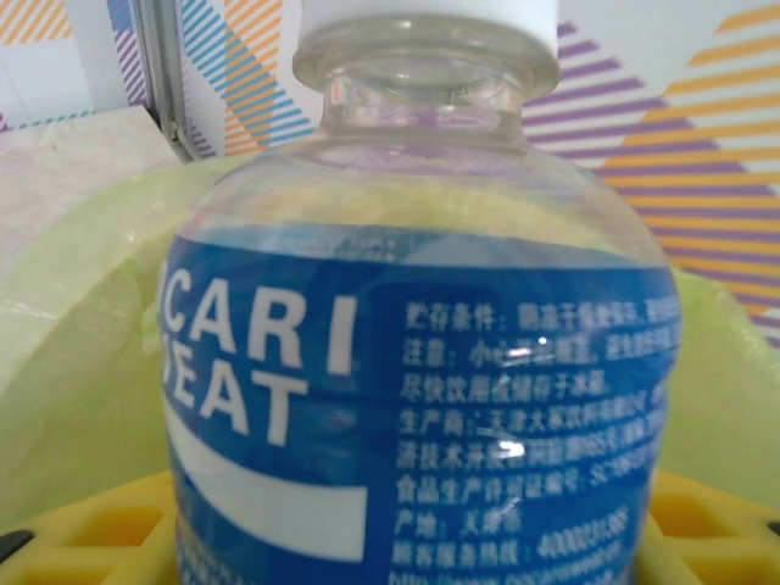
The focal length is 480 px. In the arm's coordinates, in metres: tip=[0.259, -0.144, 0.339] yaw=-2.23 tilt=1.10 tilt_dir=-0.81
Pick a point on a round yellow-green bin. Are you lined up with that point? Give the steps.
Round yellow-green bin: pixel (73, 329)
Spot straight below the gripper: (392, 474)
Gap right in the picture ≈ -0.075 m
Gap up in the picture ≈ 0.037 m
Picture right, in the arm's axes = (cos(yaw), sin(yaw)) = (cos(-2.23), sin(-2.23)) = (-0.612, -0.790)
Picture up, in the arm's axes = (-sin(yaw), cos(yaw)) = (0.790, -0.612)
Move = gap right · picture right + gap up · picture up = -0.075 · (-0.612, -0.790) + 0.037 · (0.790, -0.612) = (0.075, 0.037) m
New position = tip + move = (0.259, -0.144) + (0.075, 0.037) = (0.334, -0.107) m
Distance to move = √(0.075² + 0.037²) = 0.084 m
Lined up (within 0.02 m)? 0.084 ≥ 0.02, so no
